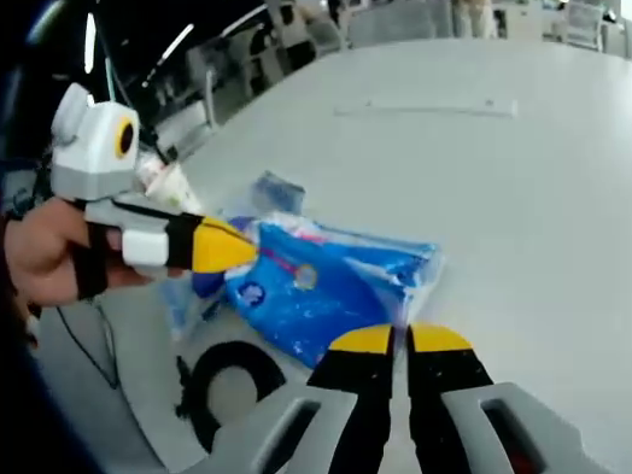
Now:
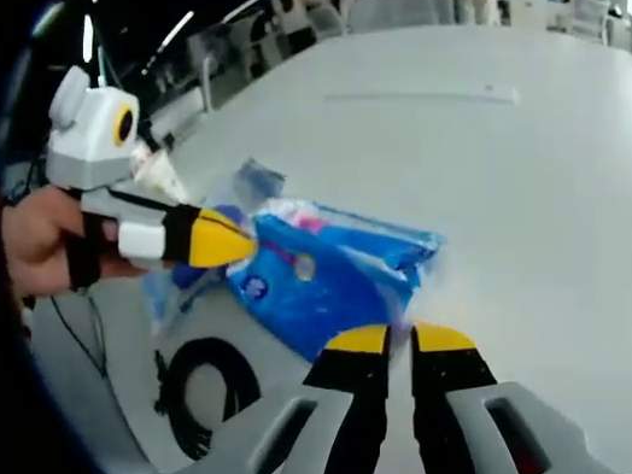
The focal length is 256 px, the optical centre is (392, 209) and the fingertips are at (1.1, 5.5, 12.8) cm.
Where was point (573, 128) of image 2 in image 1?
[568, 137]
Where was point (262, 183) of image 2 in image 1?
[282, 196]
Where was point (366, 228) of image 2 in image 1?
[367, 242]
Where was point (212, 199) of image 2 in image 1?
[229, 211]
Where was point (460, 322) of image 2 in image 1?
[460, 323]
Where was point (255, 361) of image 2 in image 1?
[280, 363]
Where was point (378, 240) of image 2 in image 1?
[378, 252]
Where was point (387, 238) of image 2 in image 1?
[387, 250]
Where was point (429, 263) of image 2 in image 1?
[425, 271]
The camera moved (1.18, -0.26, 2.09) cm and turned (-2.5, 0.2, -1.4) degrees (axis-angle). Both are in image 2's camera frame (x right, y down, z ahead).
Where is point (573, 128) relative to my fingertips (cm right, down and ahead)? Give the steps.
Same point in image 1: (568, 137)
Lens distortion: too large to triangulate
Depth: about 22.5 cm
Right of the camera: about 20.4 cm
Down from the camera: about -9.1 cm
From the fingertips = (right, down, depth) - fingertips = (20.4, -9.1, 22.5) - (1.1, 5.5, 12.8) = (19.3, -14.6, 9.7) cm
Would closing now pinch that exact spot? no
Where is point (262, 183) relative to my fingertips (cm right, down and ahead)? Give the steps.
Same point in image 1: (282, 196)
Lens distortion: too large to triangulate
Depth: about 22.3 cm
Right of the camera: about -12.5 cm
Down from the camera: about -2.5 cm
From the fingertips = (right, down, depth) - fingertips = (-12.5, -2.5, 22.3) - (1.1, 5.5, 12.8) = (-13.6, -8.0, 9.5) cm
Would closing now pinch that exact spot? no
